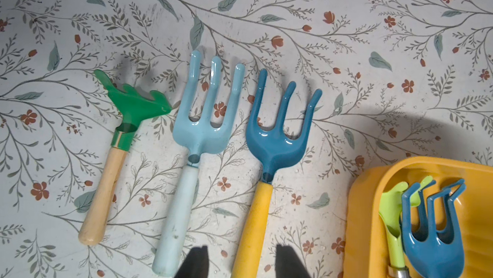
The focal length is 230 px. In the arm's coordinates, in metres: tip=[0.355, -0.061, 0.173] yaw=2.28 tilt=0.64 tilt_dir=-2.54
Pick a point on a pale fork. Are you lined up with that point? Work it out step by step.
Pale fork: at (202, 123)
Spot straight below the gripper: (227, 204)
Offset right in the picture ~ -0.028 m
Offset up in the picture ~ 0.082 m
Picture right, in the arm's axes = (cos(yaw), sin(yaw)) = (cos(2.28), sin(2.28)) = (-0.651, 0.759)
Picture up, in the arm's axes = (-sin(yaw), cos(yaw)) = (-0.759, -0.651)
Move = offset right * picture right + offset up * picture up = -0.028 * (-0.651, 0.759) + 0.082 * (-0.759, -0.651) = (-0.044, -0.075) m
Target = tip + move = (0.355, -0.061) + (-0.044, -0.075) = (0.311, -0.136) m
Length of the move = sqrt((-0.044)**2 + (-0.075)**2) = 0.087 m
Lined up (within 0.02 m)? 0.087 >= 0.02, so no
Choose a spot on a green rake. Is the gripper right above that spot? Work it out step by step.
Green rake: at (132, 105)
Spot straight below the gripper: (227, 204)
Offset right in the picture ~ -0.103 m
Offset up in the picture ~ 0.099 m
Picture right, in the arm's axes = (cos(yaw), sin(yaw)) = (cos(2.28), sin(2.28)) = (-0.651, 0.759)
Picture up, in the arm's axes = (-sin(yaw), cos(yaw)) = (-0.759, -0.651)
Move = offset right * picture right + offset up * picture up = -0.103 * (-0.651, 0.759) + 0.099 * (-0.759, -0.651) = (-0.008, -0.143) m
Target = tip + move = (0.355, -0.061) + (-0.008, -0.143) = (0.347, -0.204) m
Length of the move = sqrt((-0.008)**2 + (-0.143)**2) = 0.143 m
Lined up (within 0.02 m)? 0.143 >= 0.02, so no
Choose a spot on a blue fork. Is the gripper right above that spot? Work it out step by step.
Blue fork: at (276, 137)
Spot straight below the gripper: (227, 204)
Offset right in the picture ~ 0.054 m
Offset up in the picture ~ 0.068 m
Picture right, in the arm's axes = (cos(yaw), sin(yaw)) = (cos(2.28), sin(2.28)) = (-0.651, 0.759)
Picture up, in the arm's axes = (-sin(yaw), cos(yaw)) = (-0.759, -0.651)
Move = offset right * picture right + offset up * picture up = 0.054 * (-0.651, 0.759) + 0.068 * (-0.759, -0.651) = (-0.087, -0.003) m
Target = tip + move = (0.355, -0.061) + (-0.087, -0.003) = (0.268, -0.064) m
Length of the move = sqrt((-0.087)**2 + (-0.003)**2) = 0.087 m
Lined up (within 0.02 m)? 0.087 >= 0.02, so no
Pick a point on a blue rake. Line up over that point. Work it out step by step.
Blue rake: at (433, 242)
Spot straight below the gripper: (227, 204)
Offset right in the picture ~ 0.221 m
Offset up in the picture ~ -0.038 m
Picture right, in the arm's axes = (cos(yaw), sin(yaw)) = (cos(2.28), sin(2.28)) = (-0.651, 0.759)
Picture up, in the arm's axes = (-sin(yaw), cos(yaw)) = (-0.759, -0.651)
Move = offset right * picture right + offset up * picture up = 0.221 * (-0.651, 0.759) + (-0.038) * (-0.759, -0.651) = (-0.115, 0.192) m
Target = tip + move = (0.355, -0.061) + (-0.115, 0.192) = (0.240, 0.131) m
Length of the move = sqrt((-0.115)**2 + 0.192**2) = 0.224 m
Lined up before moving (within 0.02 m)? 0.224 >= 0.02, so no
